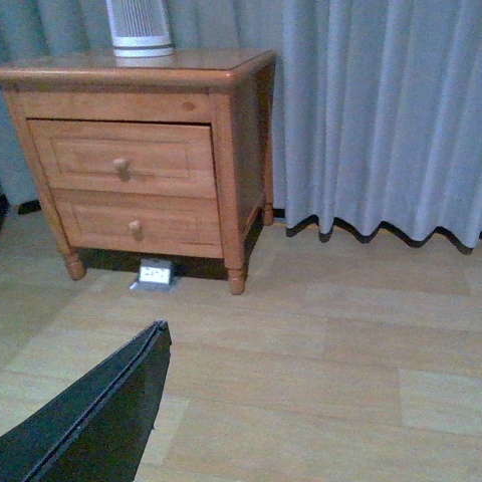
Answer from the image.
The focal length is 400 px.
Input: If we moved the drawer at [164, 160] instead of the camera, which way sideways would it need to go to be horizontally centred in the photo?
Output: right
Input: For grasp planning: is the width of the drawer at [164, 160] less than 21cm? Answer yes or no.
Output: Yes.
Input: In camera-relative terms, what left/right, up/down and forward/back movement carries the nightstand at [147, 151] to the position of the drawer at [164, 160]? Use centimeters.
Output: right 3.2, down 1.7 and forward 0.5
